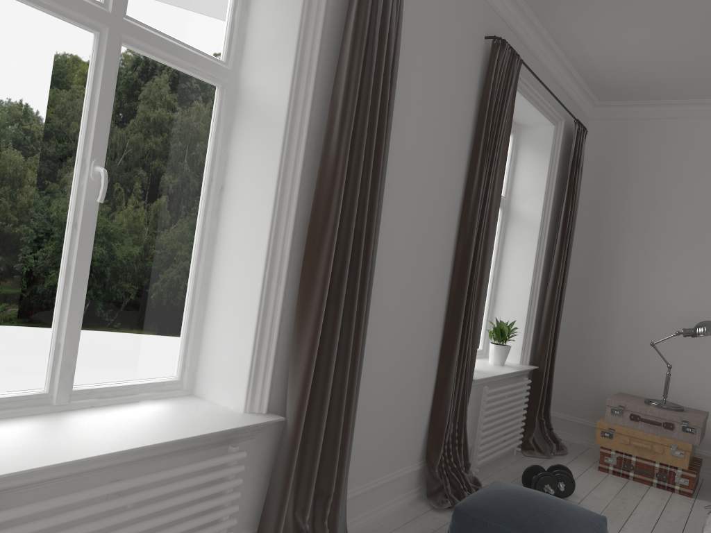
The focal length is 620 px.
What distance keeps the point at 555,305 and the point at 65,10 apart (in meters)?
4.20

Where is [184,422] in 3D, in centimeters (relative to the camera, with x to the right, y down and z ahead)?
(-58, 53, 208)

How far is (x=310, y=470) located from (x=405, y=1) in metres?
2.10

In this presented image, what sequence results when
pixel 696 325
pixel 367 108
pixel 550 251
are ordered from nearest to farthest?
1. pixel 367 108
2. pixel 696 325
3. pixel 550 251

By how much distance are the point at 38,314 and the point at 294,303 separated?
905 mm

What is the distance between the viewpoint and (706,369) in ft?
16.2

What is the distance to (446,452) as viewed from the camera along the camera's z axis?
365 centimetres

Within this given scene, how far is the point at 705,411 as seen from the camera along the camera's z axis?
15.5 feet

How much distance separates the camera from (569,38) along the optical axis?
4214 mm

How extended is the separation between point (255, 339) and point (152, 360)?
1.33 ft

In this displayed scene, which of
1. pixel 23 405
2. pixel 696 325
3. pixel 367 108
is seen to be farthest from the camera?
pixel 696 325

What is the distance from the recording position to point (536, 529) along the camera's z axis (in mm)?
2375

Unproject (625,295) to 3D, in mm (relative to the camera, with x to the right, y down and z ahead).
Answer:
(2330, 249, 5319)

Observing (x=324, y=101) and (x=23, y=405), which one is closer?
(x=23, y=405)

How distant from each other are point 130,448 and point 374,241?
1.28m

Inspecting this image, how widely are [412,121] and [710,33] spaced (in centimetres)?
222

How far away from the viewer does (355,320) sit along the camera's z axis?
8.16ft

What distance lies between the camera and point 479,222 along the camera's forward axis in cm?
370

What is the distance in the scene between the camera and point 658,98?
17.0 ft

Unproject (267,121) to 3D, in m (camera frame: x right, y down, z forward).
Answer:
(-0.34, -0.56, 2.36)

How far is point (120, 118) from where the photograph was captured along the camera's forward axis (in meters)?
2.10

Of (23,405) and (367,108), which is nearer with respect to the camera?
(23,405)

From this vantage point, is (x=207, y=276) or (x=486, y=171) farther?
(x=486, y=171)
